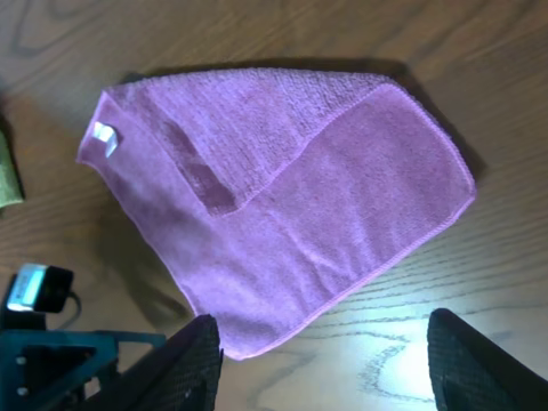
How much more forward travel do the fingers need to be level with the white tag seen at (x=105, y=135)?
30.7 cm

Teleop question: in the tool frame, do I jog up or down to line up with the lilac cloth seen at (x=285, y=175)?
down

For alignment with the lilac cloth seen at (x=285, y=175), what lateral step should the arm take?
2.6 cm to the left

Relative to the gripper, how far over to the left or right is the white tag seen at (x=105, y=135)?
22.3 cm to the left

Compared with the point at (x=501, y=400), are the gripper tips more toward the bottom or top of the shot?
top

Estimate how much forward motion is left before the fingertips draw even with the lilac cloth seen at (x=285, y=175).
21.3 cm

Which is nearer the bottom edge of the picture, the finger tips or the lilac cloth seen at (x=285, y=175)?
the finger tips

